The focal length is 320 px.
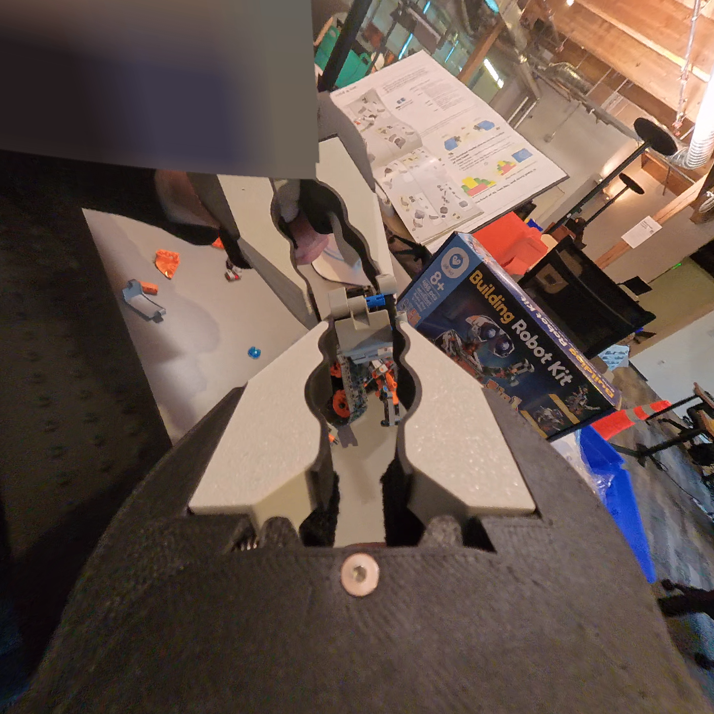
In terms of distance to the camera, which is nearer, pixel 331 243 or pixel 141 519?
pixel 141 519

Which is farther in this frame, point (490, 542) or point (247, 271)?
point (247, 271)

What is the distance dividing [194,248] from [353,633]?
1.731ft

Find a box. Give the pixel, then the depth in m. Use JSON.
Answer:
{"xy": [511, 343], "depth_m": 0.452}

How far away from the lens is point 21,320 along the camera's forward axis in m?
0.277

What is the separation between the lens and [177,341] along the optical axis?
0.368m

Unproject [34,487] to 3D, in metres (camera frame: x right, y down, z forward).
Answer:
(-0.215, 0.086, 0.222)

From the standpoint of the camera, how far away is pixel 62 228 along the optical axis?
13.80 inches

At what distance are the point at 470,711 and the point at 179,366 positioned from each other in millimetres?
376

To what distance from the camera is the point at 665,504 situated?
307.3 cm

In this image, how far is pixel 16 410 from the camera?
241 millimetres

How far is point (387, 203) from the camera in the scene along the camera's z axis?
0.540 metres

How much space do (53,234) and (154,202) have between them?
15.5 cm

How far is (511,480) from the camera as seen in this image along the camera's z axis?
0.068 meters

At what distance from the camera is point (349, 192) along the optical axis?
176 mm

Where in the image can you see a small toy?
[356, 368]

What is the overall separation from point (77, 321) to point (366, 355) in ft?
0.977

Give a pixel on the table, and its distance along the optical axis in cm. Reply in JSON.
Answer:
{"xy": [188, 335], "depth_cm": 38.1}

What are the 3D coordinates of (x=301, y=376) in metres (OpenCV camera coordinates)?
(-0.016, 0.005, 0.098)
